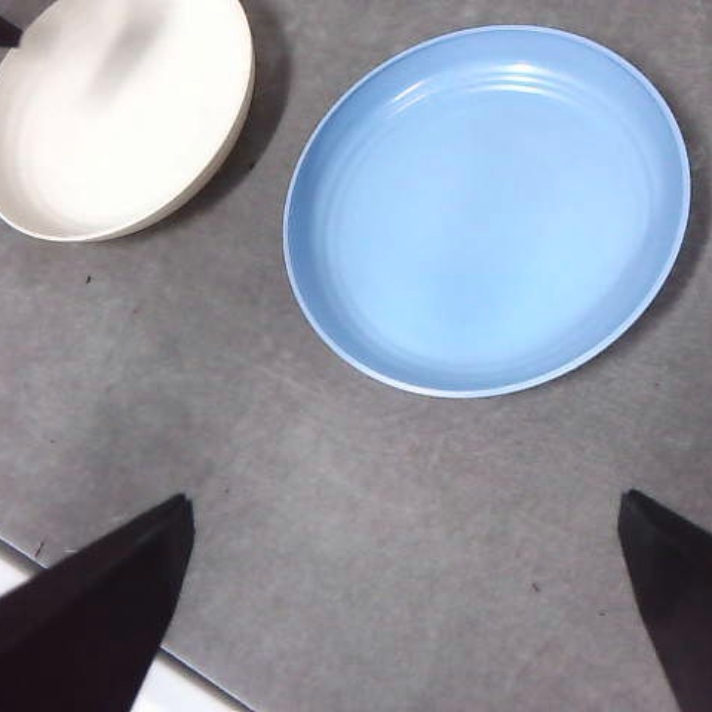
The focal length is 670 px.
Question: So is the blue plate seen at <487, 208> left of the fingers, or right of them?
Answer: right

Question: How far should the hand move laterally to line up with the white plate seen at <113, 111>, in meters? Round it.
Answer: left: 0.19 m

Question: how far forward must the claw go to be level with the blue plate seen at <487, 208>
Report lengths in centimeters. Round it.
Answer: approx. 25 cm

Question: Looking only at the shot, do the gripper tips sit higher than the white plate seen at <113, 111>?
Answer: no

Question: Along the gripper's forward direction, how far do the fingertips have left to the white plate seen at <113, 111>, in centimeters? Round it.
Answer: approx. 36 cm

